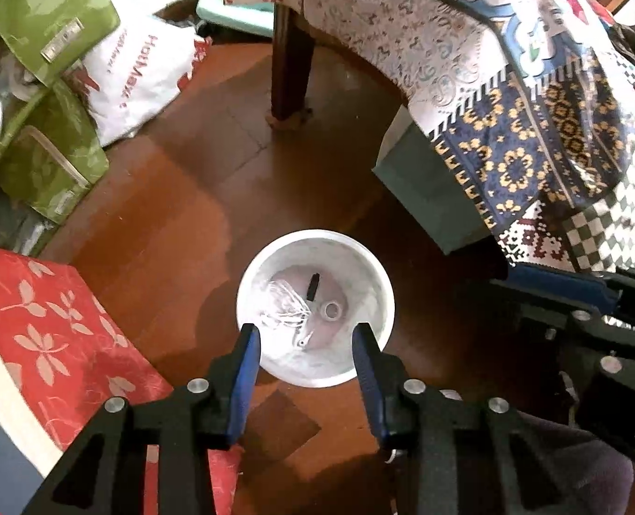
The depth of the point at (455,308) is 55.6 cm.
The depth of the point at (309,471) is 46.1 cm.
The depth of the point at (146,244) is 48.8 cm.
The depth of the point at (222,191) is 52.9 cm.
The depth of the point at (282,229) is 53.4 cm.
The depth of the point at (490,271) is 58.4 cm.
